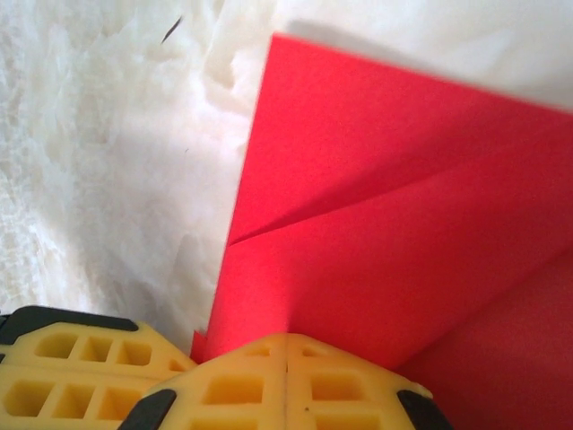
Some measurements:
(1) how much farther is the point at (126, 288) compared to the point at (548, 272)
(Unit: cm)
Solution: about 10.4 cm
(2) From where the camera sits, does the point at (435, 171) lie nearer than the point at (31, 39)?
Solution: yes
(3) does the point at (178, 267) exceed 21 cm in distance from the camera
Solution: no
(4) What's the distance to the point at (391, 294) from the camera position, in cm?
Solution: about 7.0 cm
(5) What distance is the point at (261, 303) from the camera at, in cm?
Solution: about 9.5 cm
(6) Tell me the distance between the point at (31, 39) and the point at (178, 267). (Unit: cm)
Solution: about 17.5 cm
